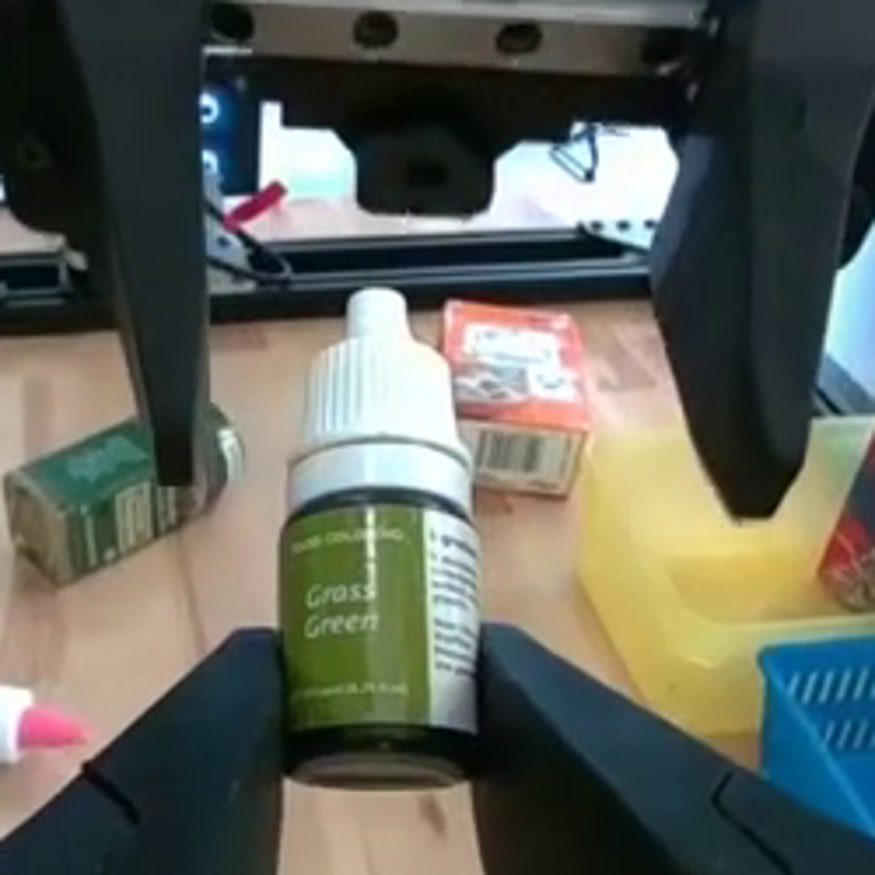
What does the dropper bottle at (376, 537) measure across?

Approximately 18 millimeters.

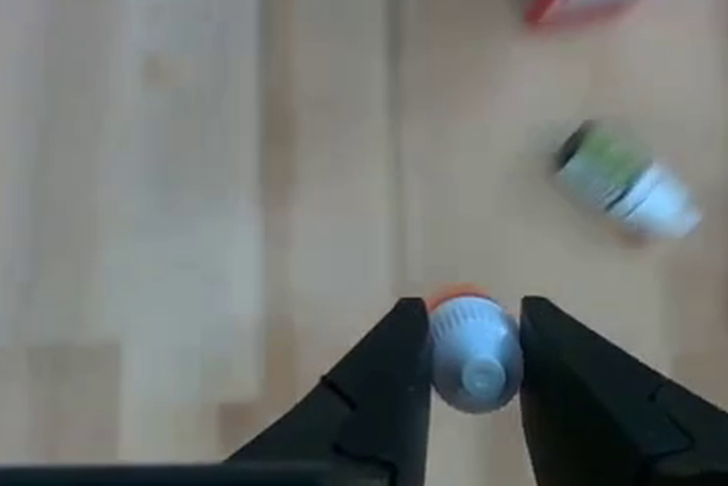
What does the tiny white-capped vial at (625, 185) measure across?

Approximately 23 millimeters.

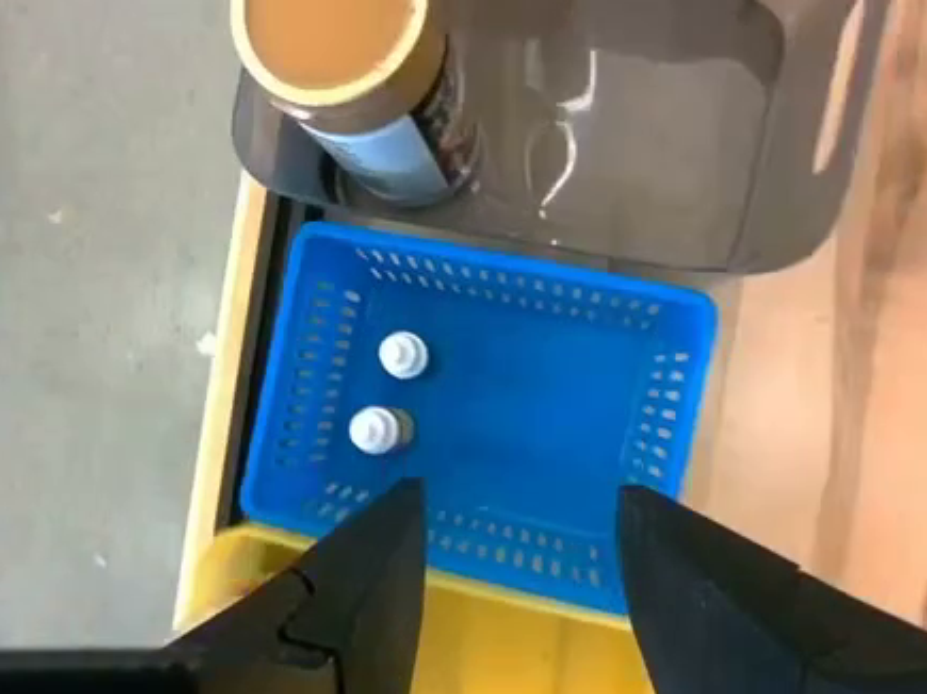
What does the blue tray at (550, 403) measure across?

Approximately 152 millimeters.

